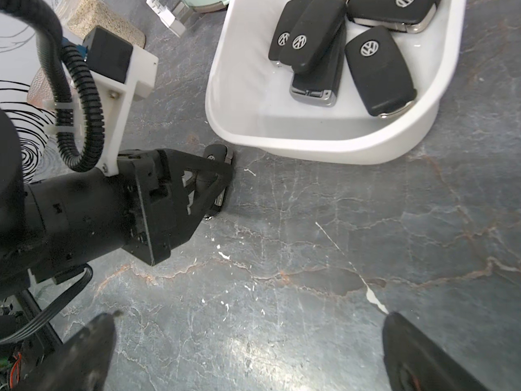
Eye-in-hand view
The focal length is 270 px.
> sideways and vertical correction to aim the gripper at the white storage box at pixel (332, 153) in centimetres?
right by 4.5; up by 2.4
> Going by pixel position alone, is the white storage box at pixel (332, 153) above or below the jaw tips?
above
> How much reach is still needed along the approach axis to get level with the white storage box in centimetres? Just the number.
7.4
